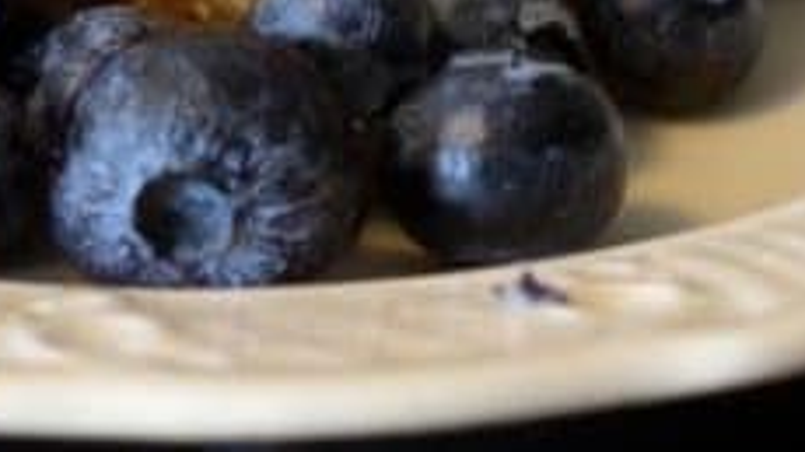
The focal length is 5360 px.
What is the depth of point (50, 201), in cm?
28.9
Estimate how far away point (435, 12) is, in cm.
30.5
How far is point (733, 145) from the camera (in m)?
0.311
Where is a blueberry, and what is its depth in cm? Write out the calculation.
Position in the image: (204, 166)
Endpoints: (54, 176), (358, 159)
Size in pixels = sqrt((358 - 54)^2 + (176 - 159)^2) = 304 px
Physical size: about 1.6 cm
Distance = focal length * physical size / size in pixels = 5360 * 1.6 / 304 = 28.2 cm
